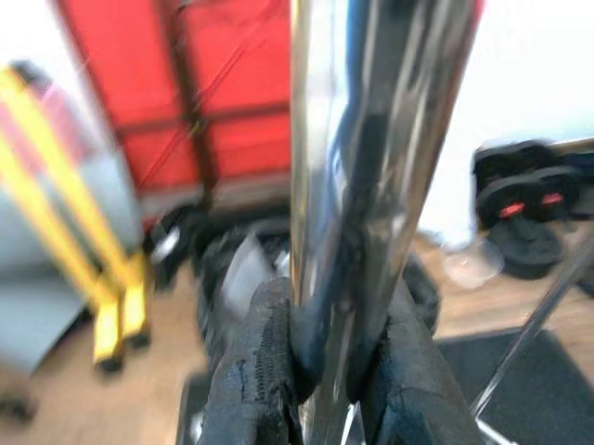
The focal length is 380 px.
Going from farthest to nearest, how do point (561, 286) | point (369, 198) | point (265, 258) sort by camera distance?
point (265, 258) > point (561, 286) > point (369, 198)

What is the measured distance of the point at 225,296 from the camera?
70.3 cm

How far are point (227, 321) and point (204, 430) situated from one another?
64.6 centimetres

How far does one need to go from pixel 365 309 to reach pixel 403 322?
0.017m

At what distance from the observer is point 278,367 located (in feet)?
0.210

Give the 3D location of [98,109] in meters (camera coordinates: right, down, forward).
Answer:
(-0.494, -0.273, 0.904)

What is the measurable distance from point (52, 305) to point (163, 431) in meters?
0.407

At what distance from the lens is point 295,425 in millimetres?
61

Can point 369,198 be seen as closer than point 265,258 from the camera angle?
Yes

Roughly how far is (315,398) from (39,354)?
3.313 feet

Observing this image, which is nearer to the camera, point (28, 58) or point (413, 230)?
point (413, 230)

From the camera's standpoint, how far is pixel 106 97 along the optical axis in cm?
89.0

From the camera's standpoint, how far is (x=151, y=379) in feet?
2.875

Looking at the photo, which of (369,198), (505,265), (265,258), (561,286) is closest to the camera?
(369,198)

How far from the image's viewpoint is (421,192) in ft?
0.170

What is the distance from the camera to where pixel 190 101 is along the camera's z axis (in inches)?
35.73

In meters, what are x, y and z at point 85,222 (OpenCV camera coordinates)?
(-0.481, 0.003, 0.828)

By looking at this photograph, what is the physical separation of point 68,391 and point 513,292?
3.755 ft

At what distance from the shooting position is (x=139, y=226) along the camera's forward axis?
0.946 metres

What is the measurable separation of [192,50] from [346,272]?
94.0cm

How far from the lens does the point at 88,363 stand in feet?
3.001

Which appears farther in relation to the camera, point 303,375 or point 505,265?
point 505,265

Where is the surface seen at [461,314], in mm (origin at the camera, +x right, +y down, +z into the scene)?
(411, 239, 953)
